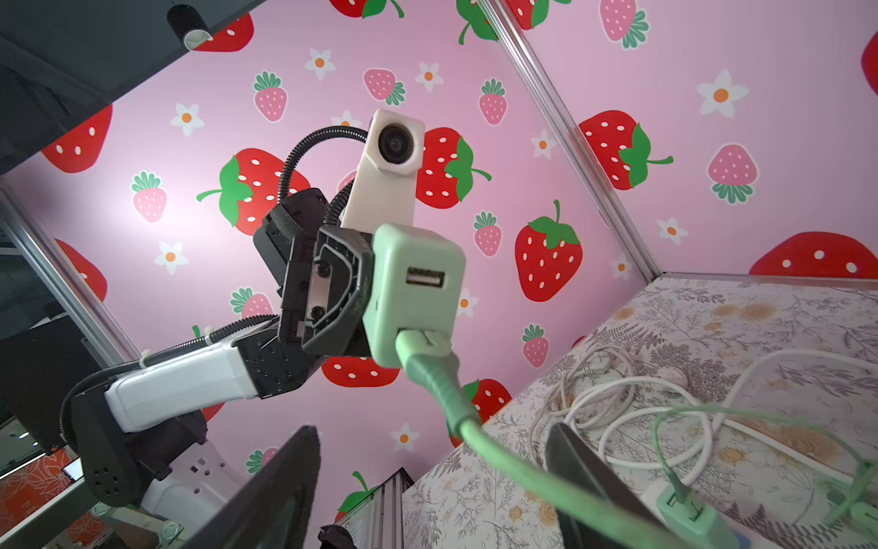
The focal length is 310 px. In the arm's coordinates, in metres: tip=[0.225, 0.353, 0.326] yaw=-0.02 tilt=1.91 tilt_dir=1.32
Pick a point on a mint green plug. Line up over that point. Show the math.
Mint green plug: pixel (693, 519)
Spot straight below the gripper: (435, 445)
Offset right in the image ~ 0.092 m
Offset up in the image ~ 0.141 m (measured in the arm's xy plane; from this camera angle, the point appears below the landing spot)
Image right, in the arm's axes = (cos(yaw), sin(yaw)) = (cos(-0.02), sin(-0.02)) = (1.000, -0.020)
Image up, in the arm's axes = (-sin(yaw), cos(yaw)) = (0.020, 1.000)
Move = offset right * image right + offset up * image up = 0.092 * (1.000, -0.020) + 0.141 * (0.020, 1.000) = (0.095, 0.139) m
Goal = tip + move = (0.225, 0.353) + (0.095, 0.139) = (0.320, 0.492) m
Length of the move = sqrt(0.095**2 + 0.139**2) = 0.168 m
Already lined up (within 0.02 m)? 0.168 >= 0.02, so no
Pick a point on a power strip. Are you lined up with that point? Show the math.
Power strip: pixel (742, 530)
Spot straight below the gripper: (435, 445)
Offset right in the image ~ 0.126 m
Offset up in the image ~ 0.156 m (measured in the arm's xy plane; from this camera angle, the point appears below the landing spot)
Image right, in the arm's axes = (cos(yaw), sin(yaw)) = (cos(-0.02), sin(-0.02)) = (1.000, -0.020)
Image up, in the arm's axes = (-sin(yaw), cos(yaw)) = (0.020, 1.000)
Move = offset right * image right + offset up * image up = 0.126 * (1.000, -0.020) + 0.156 * (0.020, 1.000) = (0.129, 0.153) m
Goal = tip + move = (0.225, 0.353) + (0.129, 0.153) = (0.354, 0.506) m
Length of the move = sqrt(0.129**2 + 0.153**2) = 0.200 m
Lined up (within 0.02 m)? 0.200 >= 0.02, so no
